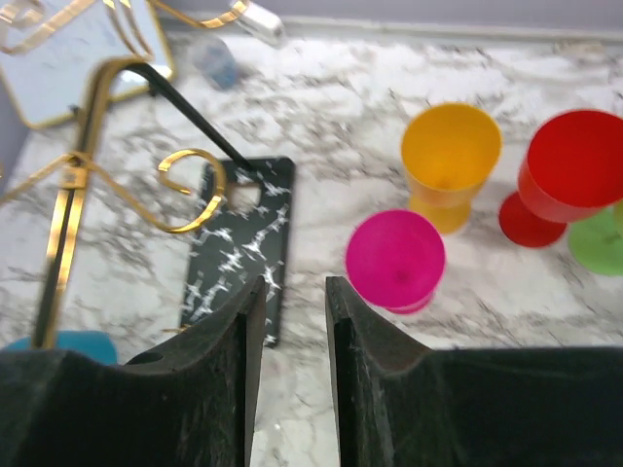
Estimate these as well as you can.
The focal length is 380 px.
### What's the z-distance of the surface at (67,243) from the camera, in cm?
It's 26.4 cm away.

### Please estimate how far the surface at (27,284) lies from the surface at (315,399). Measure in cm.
Somewhere around 51.1 cm.

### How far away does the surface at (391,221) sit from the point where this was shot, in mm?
Close to 331 mm.

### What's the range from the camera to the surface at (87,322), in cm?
Approximately 57.3 cm.

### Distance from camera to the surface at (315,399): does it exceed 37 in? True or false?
false

